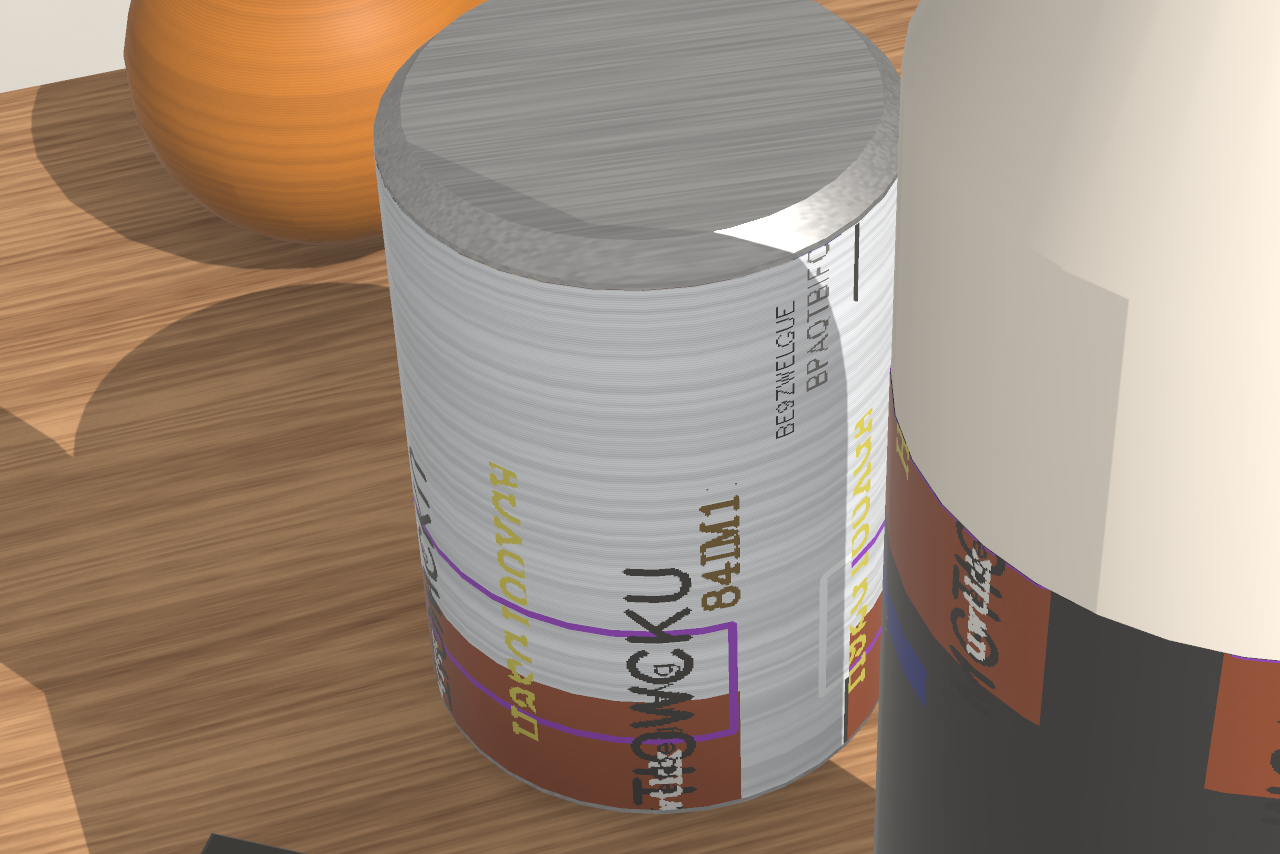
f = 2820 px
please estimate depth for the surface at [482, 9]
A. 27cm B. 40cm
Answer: B.
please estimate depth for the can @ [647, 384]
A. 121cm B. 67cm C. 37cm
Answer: C.
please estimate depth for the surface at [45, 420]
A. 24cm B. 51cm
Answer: B.
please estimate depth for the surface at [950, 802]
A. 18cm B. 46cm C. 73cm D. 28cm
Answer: D.
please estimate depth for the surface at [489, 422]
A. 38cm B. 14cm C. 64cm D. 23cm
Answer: A.
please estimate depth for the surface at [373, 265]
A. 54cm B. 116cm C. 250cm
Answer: A.
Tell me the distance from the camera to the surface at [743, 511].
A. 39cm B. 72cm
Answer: A.
